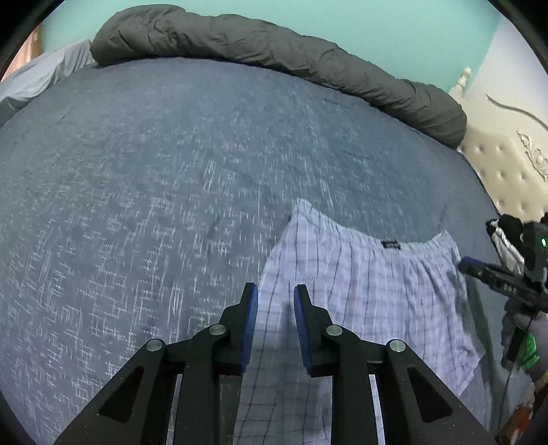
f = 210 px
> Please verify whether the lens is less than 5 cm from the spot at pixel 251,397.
No
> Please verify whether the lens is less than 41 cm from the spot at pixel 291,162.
Yes
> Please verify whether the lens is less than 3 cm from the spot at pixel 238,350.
No
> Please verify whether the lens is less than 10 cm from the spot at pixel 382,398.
Yes
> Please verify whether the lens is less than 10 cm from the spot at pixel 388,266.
No
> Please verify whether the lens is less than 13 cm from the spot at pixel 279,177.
No
